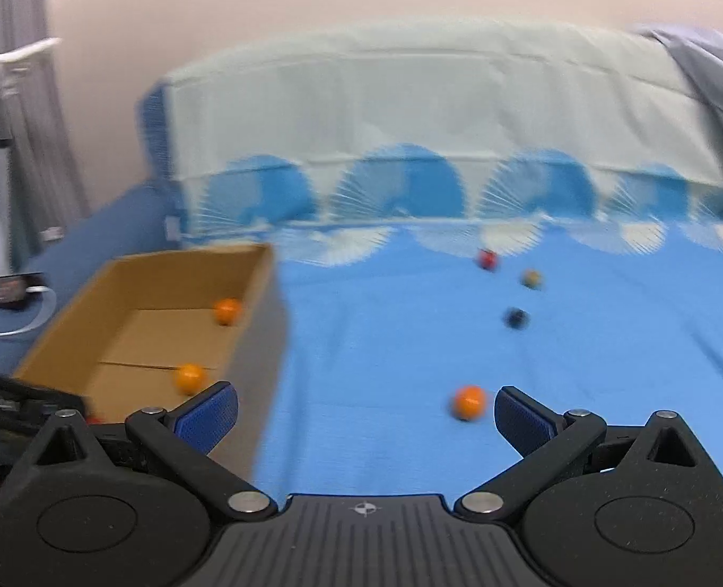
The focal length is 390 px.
Q: is the blue bedsheet located at (370, 341) closer than 70 cm to the camera
A: Yes
Q: closer one? the loose orange fruit located at (469, 401) / the spot at pixel (135, 378)
Tell me briefly.
A: The loose orange fruit located at (469, 401) is closer to the camera.
Q: What's the camera's distance to the spot at pixel (172, 261) (centimeters)? Tell me briefly.
A: Around 53.7 cm.
Q: Tell me how far into the scene the spot at pixel (473, 318) sits, measured from the camera. (Unit: centimeters) Tell me briefly.
A: Maybe 53.8 cm.
Q: Quick one: the spot at pixel (196, 242) or the spot at pixel (595, 422), which is farther out from the camera? Tell me briefly.
A: Probably the spot at pixel (196, 242).
Q: So how far is the spot at pixel (135, 378) from the loose orange fruit located at (469, 401) (centimeters)? Tell me briefly.
A: They're about 41.8 cm apart.
